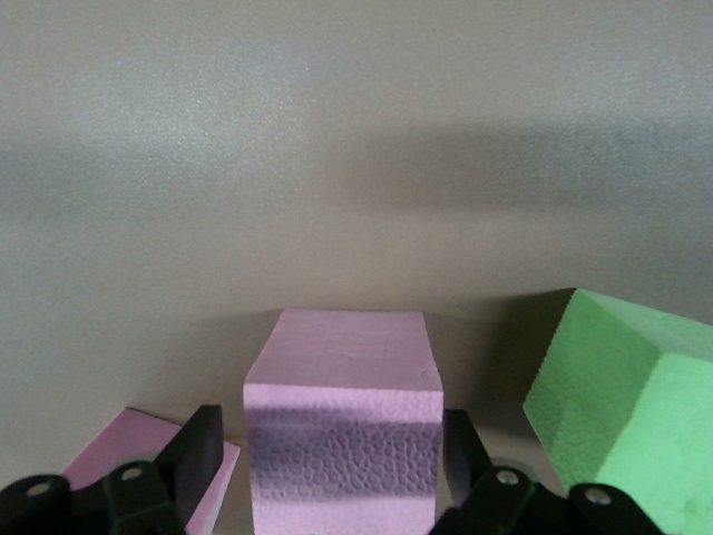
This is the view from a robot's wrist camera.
Trading the positions of the green foam cube located at (631,396) and the matte pink foam cube located at (343,440), which of them, the green foam cube located at (631,396) or the matte pink foam cube located at (343,440), moves to the right?
Answer: the matte pink foam cube
I want to add a text label beside the green foam cube located at (631,396) on its side facing the gripper. Should it go to the left or right of the green foam cube located at (631,396)?
Answer: left
